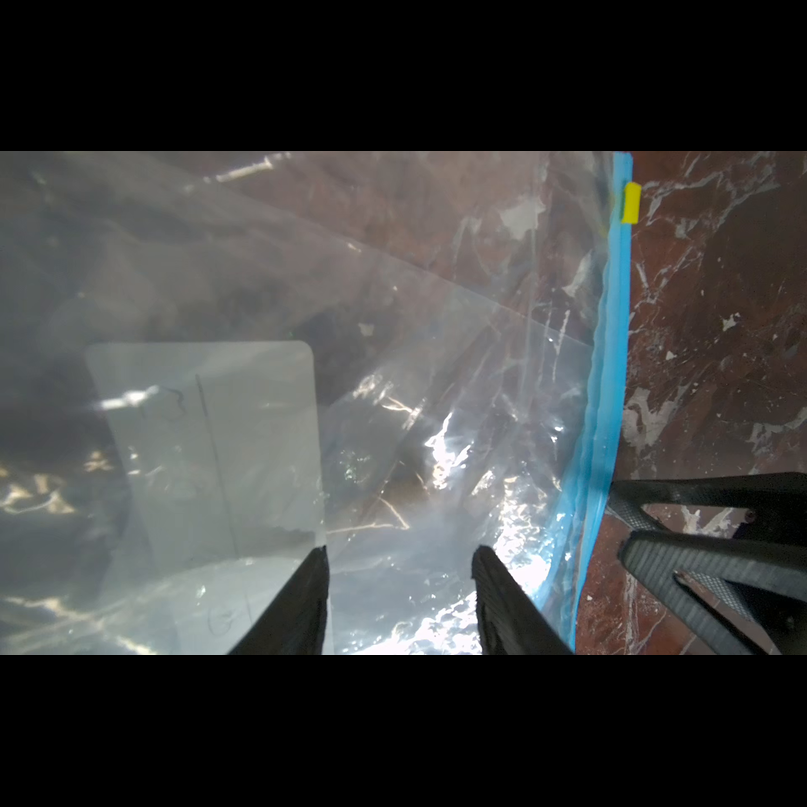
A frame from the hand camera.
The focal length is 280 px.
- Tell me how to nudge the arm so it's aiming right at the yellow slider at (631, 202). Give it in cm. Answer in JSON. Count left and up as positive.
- {"left_cm": -9.8, "up_cm": 10.5}
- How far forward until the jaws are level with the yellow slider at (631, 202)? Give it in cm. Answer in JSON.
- {"result_cm": 8.1}
